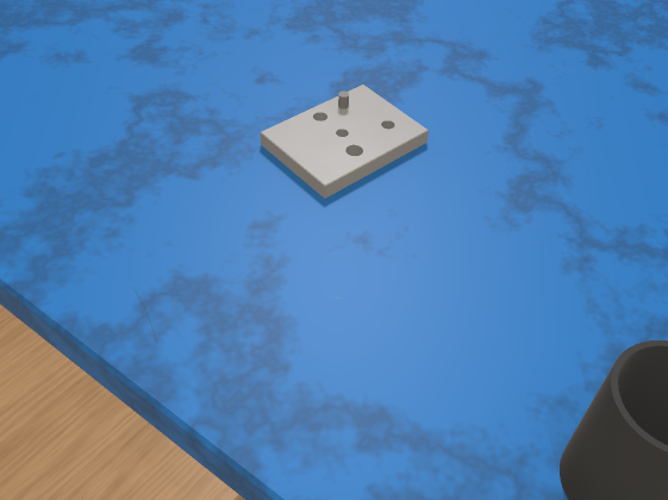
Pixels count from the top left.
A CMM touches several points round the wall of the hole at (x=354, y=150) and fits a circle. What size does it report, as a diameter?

10 millimeters

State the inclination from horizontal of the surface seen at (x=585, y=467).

89°

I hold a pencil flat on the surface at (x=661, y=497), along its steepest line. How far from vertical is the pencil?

1°

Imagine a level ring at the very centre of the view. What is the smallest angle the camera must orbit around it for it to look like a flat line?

47°

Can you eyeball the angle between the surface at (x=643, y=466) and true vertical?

0°

